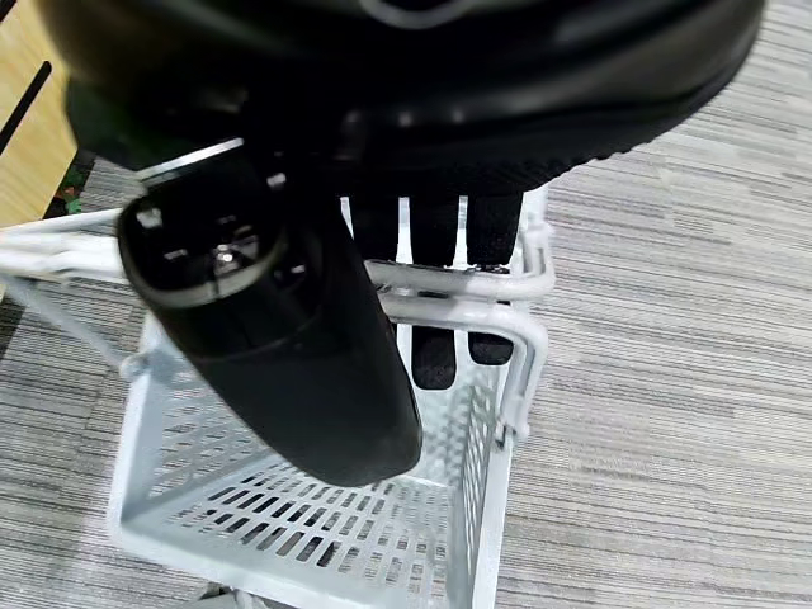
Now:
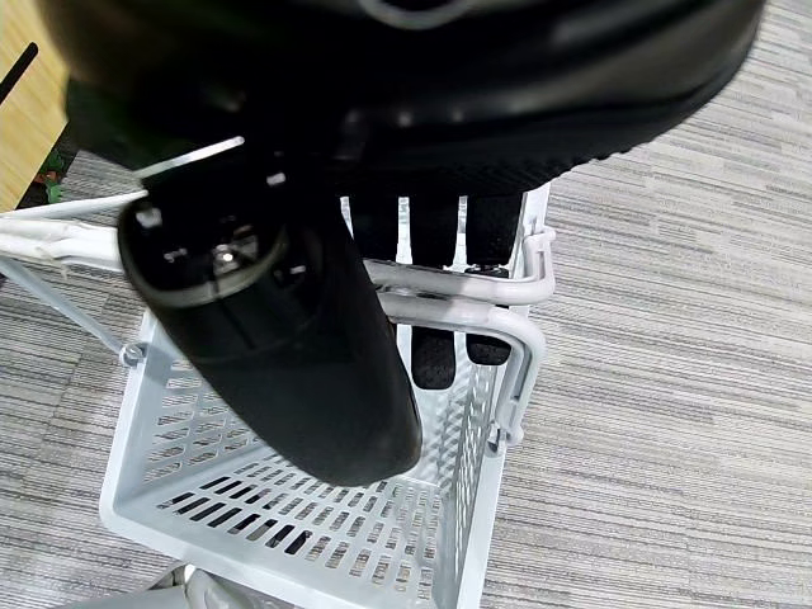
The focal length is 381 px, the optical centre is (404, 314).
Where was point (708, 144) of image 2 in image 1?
[722, 131]
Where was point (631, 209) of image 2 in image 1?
[645, 203]
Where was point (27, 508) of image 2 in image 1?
[65, 518]
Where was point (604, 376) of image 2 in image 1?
[623, 372]
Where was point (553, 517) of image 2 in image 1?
[576, 514]
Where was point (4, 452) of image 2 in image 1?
[40, 464]
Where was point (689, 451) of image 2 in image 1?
[711, 445]
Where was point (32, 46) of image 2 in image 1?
[45, 65]
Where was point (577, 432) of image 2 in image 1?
[598, 429]
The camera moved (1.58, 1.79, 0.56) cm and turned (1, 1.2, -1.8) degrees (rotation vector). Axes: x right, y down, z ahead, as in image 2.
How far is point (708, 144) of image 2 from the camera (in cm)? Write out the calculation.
In image 1: (722, 131)
Lens distortion: small
Corrected for the turn = (722, 131) rotated by (-1, -1.2, 1.8) degrees = (712, 152)
Shift in y = 152 - 144 = 8 px, too small to triangulate
Depth by eye: about 91.7 cm
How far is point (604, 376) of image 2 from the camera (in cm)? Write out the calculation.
In image 1: (623, 372)
Lens distortion: small
Corrected for the turn = (623, 372) rotated by (-1, -1.2, 1.8) degrees = (611, 385)
Shift in y = 385 - 376 = 9 px, too small to triangulate
Depth by eye: about 67.8 cm
